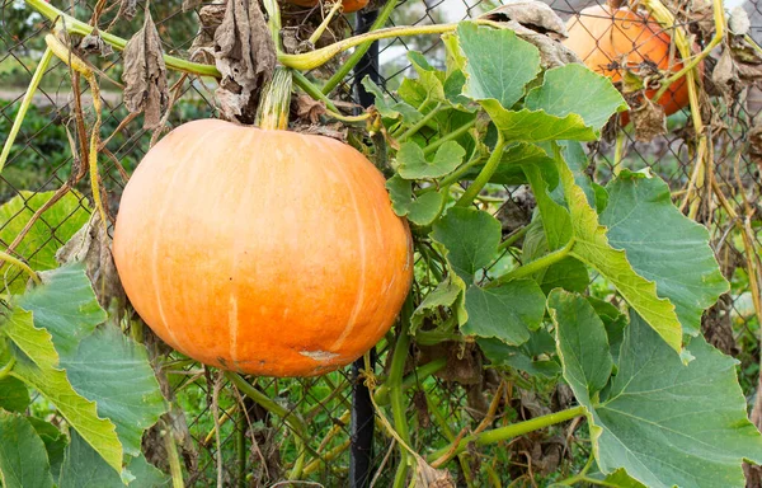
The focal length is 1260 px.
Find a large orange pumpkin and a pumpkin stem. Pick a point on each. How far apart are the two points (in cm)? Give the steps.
Large orange pumpkin: at (260, 249), depth ~ 120.7 cm
Pumpkin stem: at (276, 101), depth ~ 131.3 cm
Difference across the image ~ 15.4 cm
Depth difference = 131.3 - 120.7 = 10.6 cm
Distance = sqrt(difference across the image**2 + depth difference**2) = sqrt(15.4**2 + 10.6**2) = 18.7 cm
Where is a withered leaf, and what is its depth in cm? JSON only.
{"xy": [145, 74], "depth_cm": 125.6}
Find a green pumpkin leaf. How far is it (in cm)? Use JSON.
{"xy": [616, 262], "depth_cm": 121.0}
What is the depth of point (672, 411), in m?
1.313
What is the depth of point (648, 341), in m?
1.352
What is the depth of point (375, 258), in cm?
126.4
